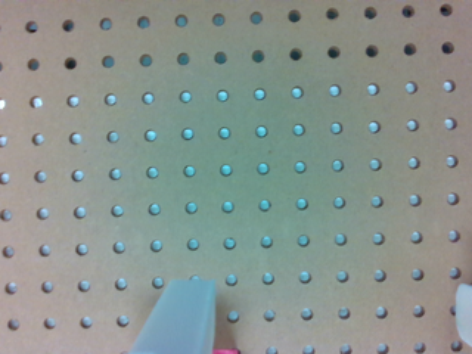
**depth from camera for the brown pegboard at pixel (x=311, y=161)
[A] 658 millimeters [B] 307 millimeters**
[B]

